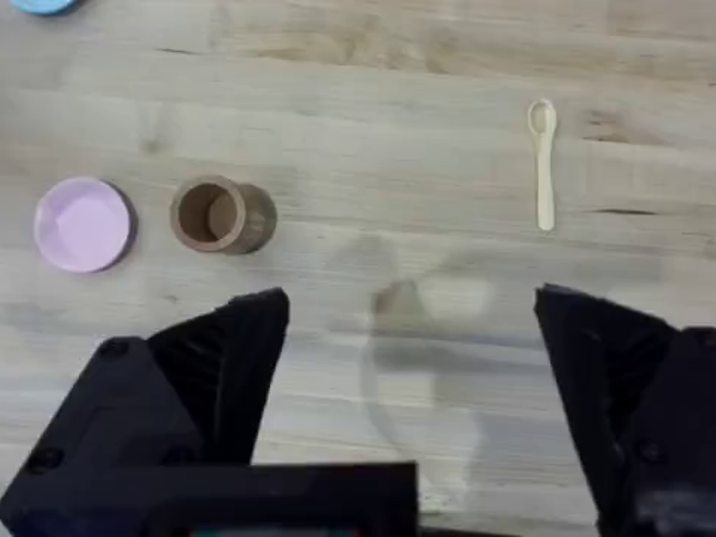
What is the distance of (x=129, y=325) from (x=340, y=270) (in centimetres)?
18.5

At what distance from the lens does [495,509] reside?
0.448 m

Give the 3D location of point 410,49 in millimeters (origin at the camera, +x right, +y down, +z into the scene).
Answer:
(46, -187, 461)

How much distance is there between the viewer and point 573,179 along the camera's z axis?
446 millimetres

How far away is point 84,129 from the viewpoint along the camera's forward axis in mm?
487

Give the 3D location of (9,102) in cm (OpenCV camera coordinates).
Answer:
(-29.6, -14.3, 49.4)

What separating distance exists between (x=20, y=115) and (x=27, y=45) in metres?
0.061

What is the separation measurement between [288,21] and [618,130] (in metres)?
0.296

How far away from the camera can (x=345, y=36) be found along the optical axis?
1.531ft

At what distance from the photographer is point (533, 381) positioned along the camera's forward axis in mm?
447

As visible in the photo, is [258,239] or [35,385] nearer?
[258,239]

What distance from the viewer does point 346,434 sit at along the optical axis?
0.462m

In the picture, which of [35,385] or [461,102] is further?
[35,385]

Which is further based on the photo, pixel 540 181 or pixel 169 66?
pixel 169 66

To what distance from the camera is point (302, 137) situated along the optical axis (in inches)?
18.46

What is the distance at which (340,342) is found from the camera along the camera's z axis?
1.520ft

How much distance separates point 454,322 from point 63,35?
0.416 m

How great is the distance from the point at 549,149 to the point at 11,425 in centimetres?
51.0

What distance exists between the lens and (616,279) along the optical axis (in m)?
0.441

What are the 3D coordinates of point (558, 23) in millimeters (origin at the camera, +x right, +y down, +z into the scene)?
(171, -210, 449)

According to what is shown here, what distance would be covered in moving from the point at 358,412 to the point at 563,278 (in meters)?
0.205
